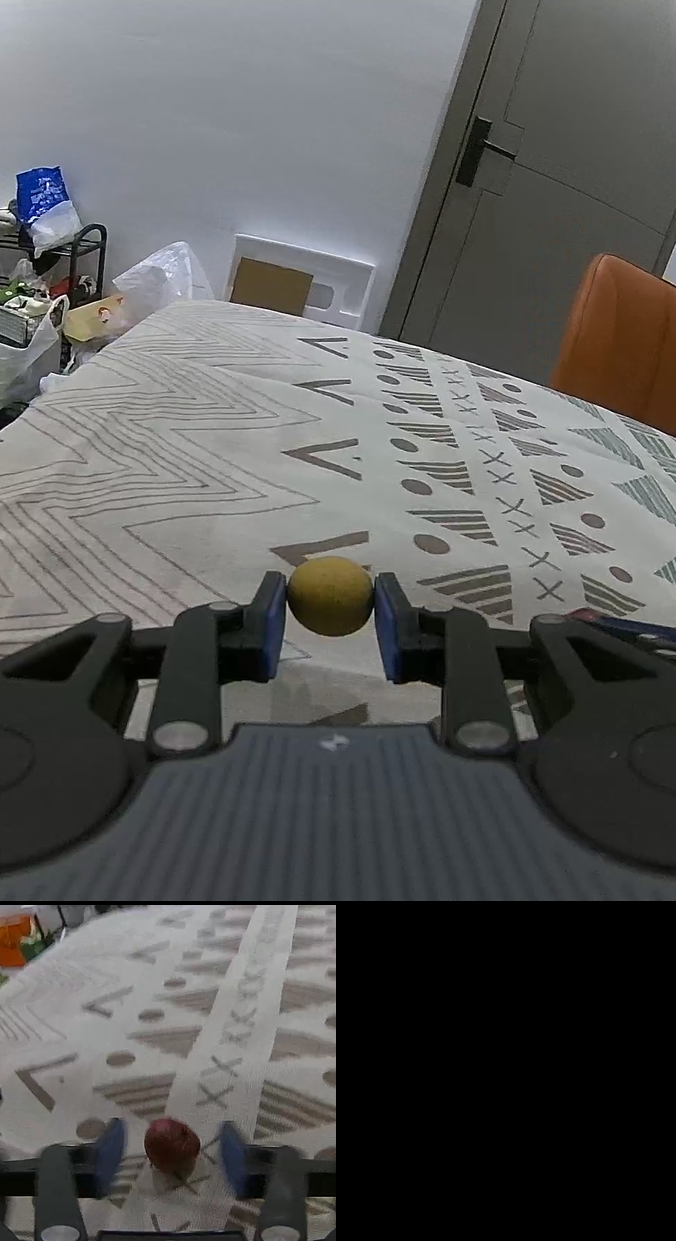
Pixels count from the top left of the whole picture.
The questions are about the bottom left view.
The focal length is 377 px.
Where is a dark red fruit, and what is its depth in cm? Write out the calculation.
Location: (172, 1147)
Endpoints: (145, 1137), (197, 1157)
Span in the image = √((197 − 145)² + (1157 − 1137)²) = 56 px
Actual span ≈ 2.4 cm
Depth = focal length × actual span ÷ span in the image = 377 × 2.4 ÷ 56 = 16.2 cm
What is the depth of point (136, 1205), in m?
0.156
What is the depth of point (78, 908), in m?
1.939
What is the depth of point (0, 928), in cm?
222.3
